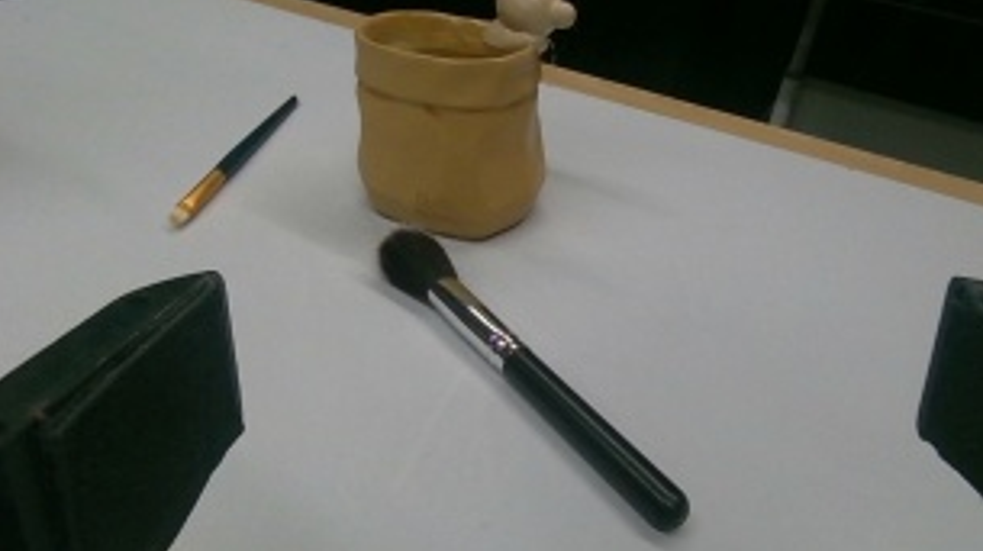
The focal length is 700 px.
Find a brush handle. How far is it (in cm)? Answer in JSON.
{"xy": [652, 494], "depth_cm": 18.6}
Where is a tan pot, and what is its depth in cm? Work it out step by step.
Pixel: (452, 156)
Edges: (361, 127), (535, 122)
Apparent span = sqrt((535 - 361)^2 + (127 - 122)^2) = 174 px
Actual span: about 7.3 cm
Distance = focal length * actual span / apparent span = 700 * 7.3 / 174 = 29.4 cm
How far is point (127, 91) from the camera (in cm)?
40.9
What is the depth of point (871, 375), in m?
0.25
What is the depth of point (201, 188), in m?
0.31
